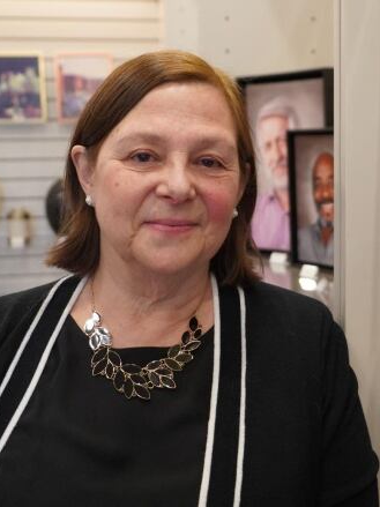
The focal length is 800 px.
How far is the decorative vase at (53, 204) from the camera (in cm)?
312.7
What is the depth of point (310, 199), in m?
1.756
